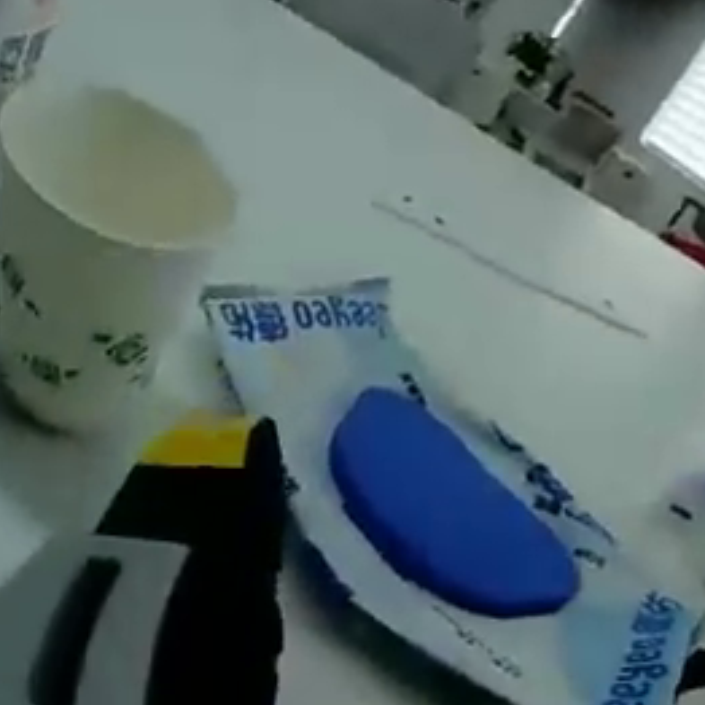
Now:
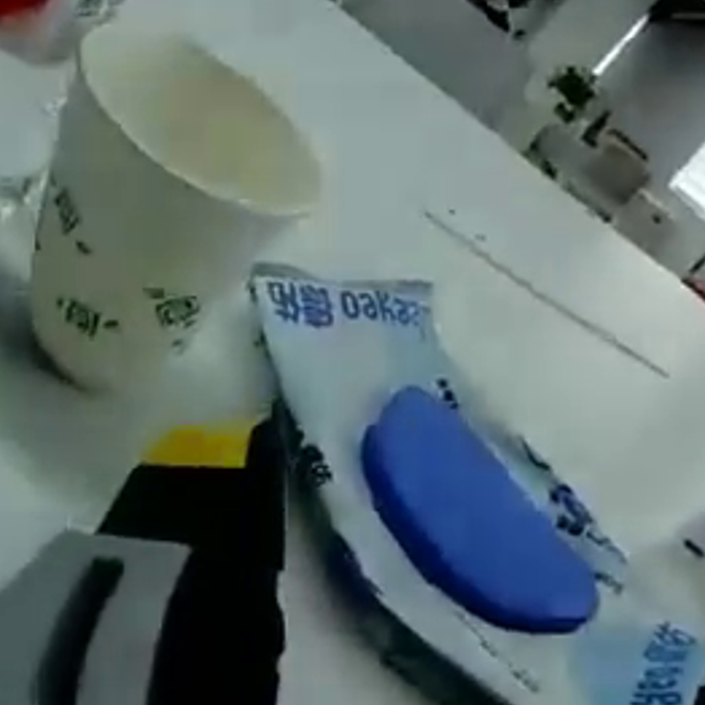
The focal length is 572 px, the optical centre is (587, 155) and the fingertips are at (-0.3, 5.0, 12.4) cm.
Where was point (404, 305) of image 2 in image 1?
[359, 306]
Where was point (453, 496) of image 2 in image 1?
[423, 491]
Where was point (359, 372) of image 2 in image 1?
[319, 380]
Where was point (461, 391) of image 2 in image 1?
[426, 383]
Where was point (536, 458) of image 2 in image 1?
[509, 441]
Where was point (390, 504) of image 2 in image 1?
[360, 506]
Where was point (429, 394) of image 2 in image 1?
[393, 391]
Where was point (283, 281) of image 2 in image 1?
[235, 301]
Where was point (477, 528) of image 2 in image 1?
[450, 520]
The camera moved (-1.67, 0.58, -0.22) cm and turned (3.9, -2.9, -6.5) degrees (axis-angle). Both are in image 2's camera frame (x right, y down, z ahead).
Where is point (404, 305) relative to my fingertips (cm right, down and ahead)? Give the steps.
Match in image 1: (359, 306)
Lens distortion: too large to triangulate
Depth ≈ 23.5 cm
Right of the camera ≈ -8.0 cm
Down from the camera ≈ 6.5 cm
Offset = (right, down, depth) - fingertips = (-8.0, 6.5, 23.5) - (-0.3, 5.0, 12.4) = (-7.7, 1.5, 11.1) cm
Between the fingers? no
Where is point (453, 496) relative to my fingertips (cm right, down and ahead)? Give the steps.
Match in image 1: (423, 491)
Lens distortion: too large to triangulate
Depth ≈ 16.1 cm
Right of the camera ≈ -4.4 cm
Down from the camera ≈ 11.3 cm
Offset = (right, down, depth) - fingertips = (-4.4, 11.3, 16.1) - (-0.3, 5.0, 12.4) = (-4.1, 6.3, 3.7) cm
Between the fingers? no
